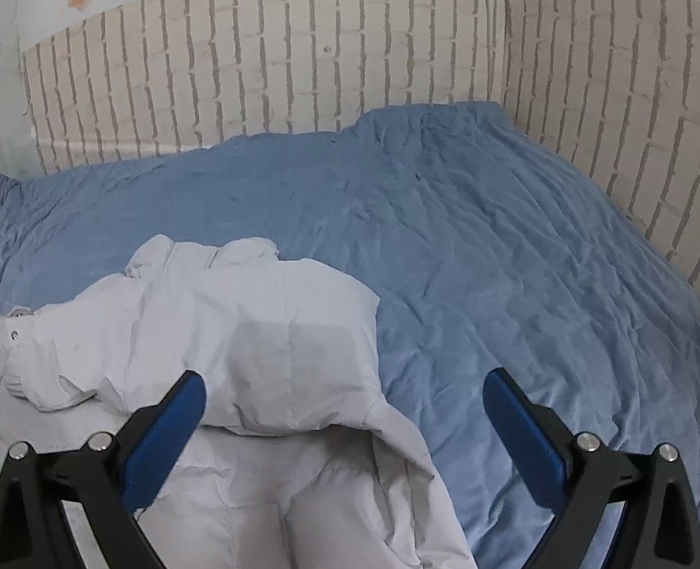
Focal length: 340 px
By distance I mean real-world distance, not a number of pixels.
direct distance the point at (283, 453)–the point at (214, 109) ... 111 centimeters
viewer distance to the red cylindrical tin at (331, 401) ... red cylindrical tin not visible
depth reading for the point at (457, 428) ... 31 centimeters
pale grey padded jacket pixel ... (254, 350)
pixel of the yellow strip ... not found
